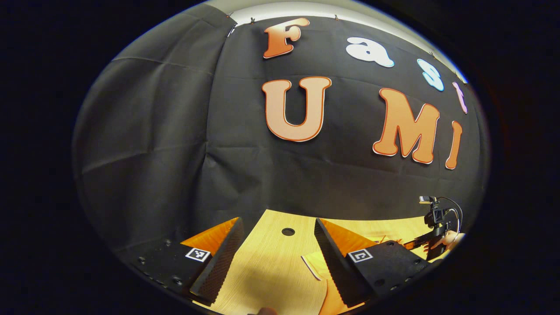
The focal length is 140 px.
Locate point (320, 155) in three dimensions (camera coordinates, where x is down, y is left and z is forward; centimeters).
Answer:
(-2.4, -16.7, 57.0)

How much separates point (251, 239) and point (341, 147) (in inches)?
21.59

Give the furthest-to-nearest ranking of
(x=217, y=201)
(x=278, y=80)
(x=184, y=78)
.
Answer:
(x=217, y=201)
(x=278, y=80)
(x=184, y=78)

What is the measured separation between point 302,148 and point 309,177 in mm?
153

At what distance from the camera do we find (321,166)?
1.903 feet

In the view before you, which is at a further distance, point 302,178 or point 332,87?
point 302,178

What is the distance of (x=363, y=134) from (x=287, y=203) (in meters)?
0.513

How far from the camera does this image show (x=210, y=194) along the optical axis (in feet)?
2.016

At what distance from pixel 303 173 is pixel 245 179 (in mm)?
284

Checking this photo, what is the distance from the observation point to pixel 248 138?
624 mm

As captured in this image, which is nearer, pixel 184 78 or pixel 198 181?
pixel 184 78

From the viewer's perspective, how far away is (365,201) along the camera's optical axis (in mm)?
557

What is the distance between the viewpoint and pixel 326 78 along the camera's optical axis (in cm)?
44.5

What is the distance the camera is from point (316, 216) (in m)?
0.660

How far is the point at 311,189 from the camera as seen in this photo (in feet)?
2.052

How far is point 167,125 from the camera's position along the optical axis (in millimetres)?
376

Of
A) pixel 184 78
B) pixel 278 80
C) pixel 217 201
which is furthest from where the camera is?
pixel 217 201

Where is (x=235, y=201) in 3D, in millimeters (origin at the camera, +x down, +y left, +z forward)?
(237, 234, 671)

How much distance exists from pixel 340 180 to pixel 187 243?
59.8cm

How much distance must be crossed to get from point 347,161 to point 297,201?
12.73 inches

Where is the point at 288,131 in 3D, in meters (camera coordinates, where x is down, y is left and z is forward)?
(-0.147, -0.036, 0.589)

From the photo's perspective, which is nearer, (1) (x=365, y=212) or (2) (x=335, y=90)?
(2) (x=335, y=90)

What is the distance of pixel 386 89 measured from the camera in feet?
1.213
